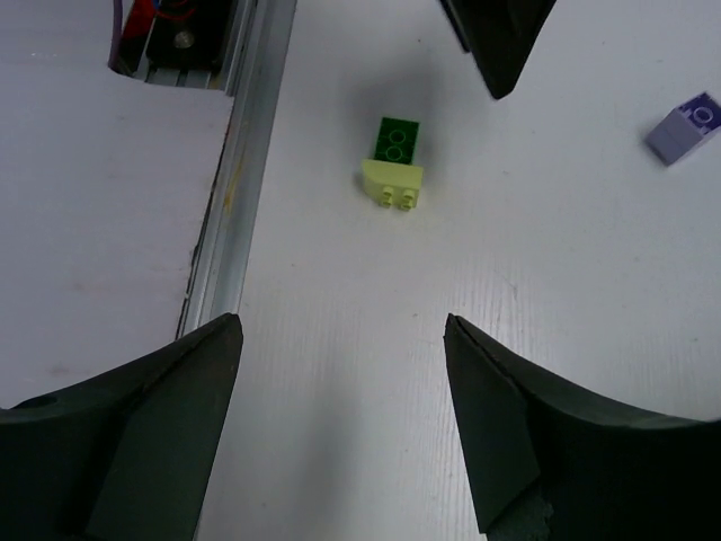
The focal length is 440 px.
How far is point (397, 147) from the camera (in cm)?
35.4
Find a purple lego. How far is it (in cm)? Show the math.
Location: (684, 126)
Opposite edges: (672, 111), (699, 145)
Size in pixels = √((699 - 672)² + (145 - 111)²) = 43 px
True size ≈ 3.3 cm
Depth = focal length · true size / size in pixels = 440 · 3.3 / 43 = 33.8 cm
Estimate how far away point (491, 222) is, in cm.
35.4
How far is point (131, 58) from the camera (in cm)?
41.2
